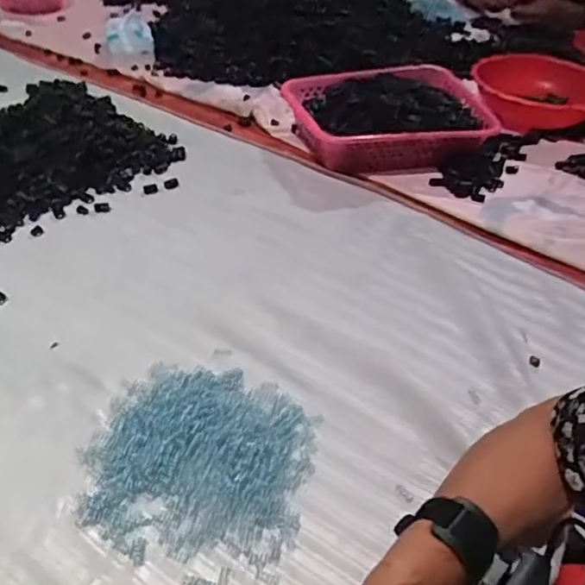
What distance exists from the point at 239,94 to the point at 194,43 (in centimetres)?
15.3

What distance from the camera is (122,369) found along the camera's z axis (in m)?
0.532

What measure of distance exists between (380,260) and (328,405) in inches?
9.71

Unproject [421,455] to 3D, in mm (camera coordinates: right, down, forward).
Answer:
(113, 142, 494)

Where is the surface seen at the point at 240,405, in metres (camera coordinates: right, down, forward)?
(-0.047, 0.102, 0.509)

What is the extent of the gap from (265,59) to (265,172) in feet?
1.140

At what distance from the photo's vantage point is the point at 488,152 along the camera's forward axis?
922 mm

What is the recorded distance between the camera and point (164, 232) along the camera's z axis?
712 millimetres

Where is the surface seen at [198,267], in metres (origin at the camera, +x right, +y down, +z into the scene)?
(-0.113, -0.030, 0.682)

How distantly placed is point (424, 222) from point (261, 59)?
540 millimetres

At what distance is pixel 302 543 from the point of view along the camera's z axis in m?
0.426

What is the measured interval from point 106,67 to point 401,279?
754 millimetres

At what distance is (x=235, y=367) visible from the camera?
1.796ft

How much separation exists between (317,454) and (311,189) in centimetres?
45.6

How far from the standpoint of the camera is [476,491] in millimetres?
389

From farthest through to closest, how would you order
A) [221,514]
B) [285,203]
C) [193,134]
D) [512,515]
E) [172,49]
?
[172,49]
[193,134]
[285,203]
[221,514]
[512,515]

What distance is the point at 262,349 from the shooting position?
570 millimetres

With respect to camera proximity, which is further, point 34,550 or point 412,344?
point 412,344

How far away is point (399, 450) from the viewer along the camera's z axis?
0.496 meters

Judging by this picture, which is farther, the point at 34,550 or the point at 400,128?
the point at 400,128

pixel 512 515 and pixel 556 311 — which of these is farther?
pixel 556 311

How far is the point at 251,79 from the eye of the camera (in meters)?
1.096

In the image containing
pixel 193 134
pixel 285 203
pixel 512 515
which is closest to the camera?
pixel 512 515
